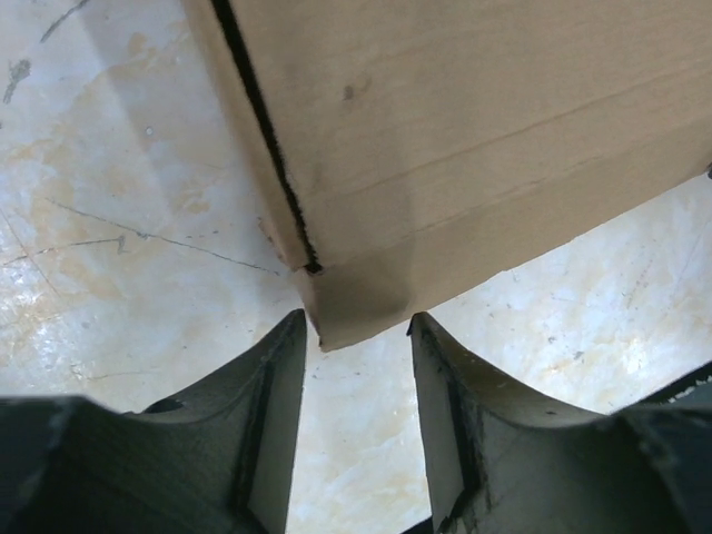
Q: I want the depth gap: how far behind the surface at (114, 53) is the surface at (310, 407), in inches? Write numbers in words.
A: three inches
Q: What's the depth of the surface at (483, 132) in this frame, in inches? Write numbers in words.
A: five inches
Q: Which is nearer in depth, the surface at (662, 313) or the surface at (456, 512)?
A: the surface at (456, 512)
